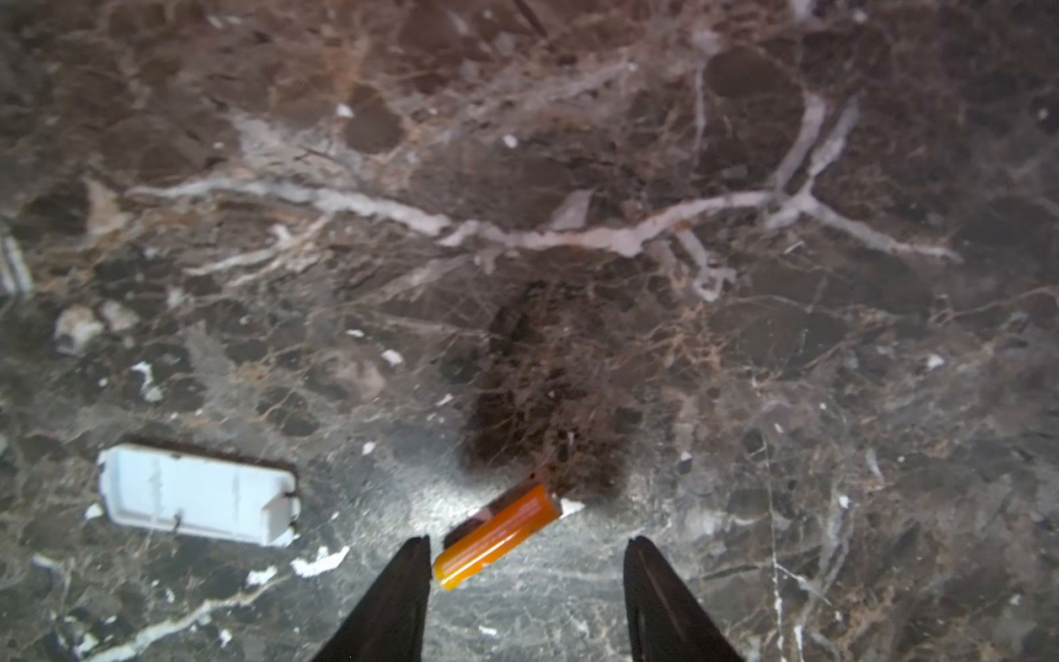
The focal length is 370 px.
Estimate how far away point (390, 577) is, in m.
0.076
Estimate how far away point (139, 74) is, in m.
0.103
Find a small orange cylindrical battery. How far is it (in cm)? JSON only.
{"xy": [531, 513], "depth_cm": 10.8}
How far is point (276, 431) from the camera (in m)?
0.118
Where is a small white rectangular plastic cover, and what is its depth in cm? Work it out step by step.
Location: (167, 490)
Opposite edges: (99, 480), (299, 509)
Apparent span = √((299 − 99)² + (509 − 480)²) = 202 px
True span ≈ 6.4 cm
Depth = focal length × true span ÷ apparent span = 370 × 6.4 ÷ 202 = 11.7 cm
